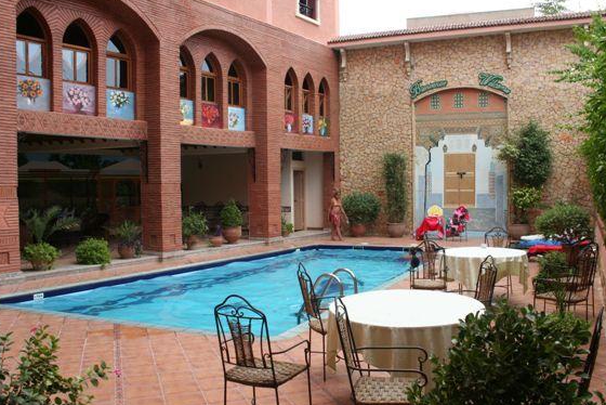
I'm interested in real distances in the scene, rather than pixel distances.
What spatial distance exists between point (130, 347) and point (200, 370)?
4.46 ft

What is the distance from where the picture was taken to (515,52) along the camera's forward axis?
18.2 meters

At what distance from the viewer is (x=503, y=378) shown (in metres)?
2.40

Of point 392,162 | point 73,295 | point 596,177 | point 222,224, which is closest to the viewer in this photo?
point 596,177

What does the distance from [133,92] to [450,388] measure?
12.9m

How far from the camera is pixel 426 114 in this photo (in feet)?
64.2

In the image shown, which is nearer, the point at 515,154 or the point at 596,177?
the point at 596,177

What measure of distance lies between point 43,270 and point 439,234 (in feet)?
36.7

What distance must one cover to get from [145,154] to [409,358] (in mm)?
11078

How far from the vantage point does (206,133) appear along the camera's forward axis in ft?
51.9

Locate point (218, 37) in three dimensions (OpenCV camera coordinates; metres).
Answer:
(-2.26, -4.38, 16.27)

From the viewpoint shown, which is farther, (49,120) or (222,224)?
(222,224)

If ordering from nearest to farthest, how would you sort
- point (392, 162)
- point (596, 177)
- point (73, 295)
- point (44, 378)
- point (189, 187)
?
point (44, 378), point (596, 177), point (73, 295), point (392, 162), point (189, 187)

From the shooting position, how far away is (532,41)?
58.7 feet

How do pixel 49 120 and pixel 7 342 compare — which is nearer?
pixel 7 342

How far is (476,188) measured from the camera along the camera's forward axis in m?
19.2

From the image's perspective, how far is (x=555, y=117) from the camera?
698 inches

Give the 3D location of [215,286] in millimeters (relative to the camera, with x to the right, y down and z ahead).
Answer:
(-1807, 1741, 12676)

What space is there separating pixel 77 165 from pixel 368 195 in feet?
30.3

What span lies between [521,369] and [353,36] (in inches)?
731

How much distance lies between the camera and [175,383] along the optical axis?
5.58 meters

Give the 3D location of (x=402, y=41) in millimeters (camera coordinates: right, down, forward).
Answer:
(3140, -5093, 19312)

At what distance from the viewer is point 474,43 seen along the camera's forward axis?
18.7m
